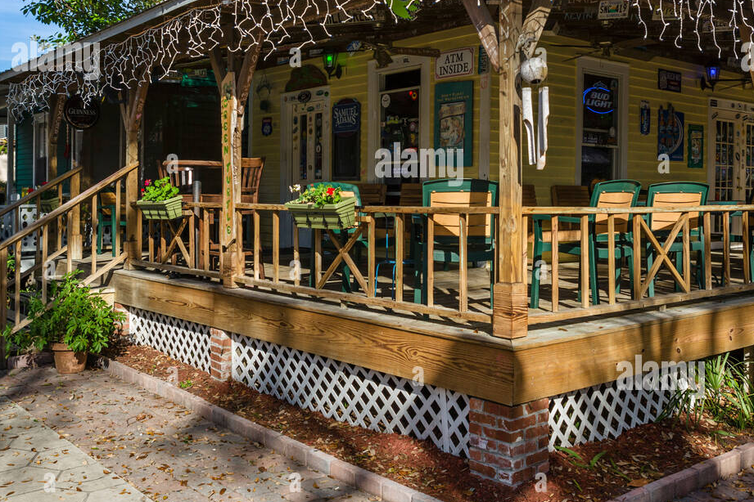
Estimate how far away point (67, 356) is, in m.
6.871
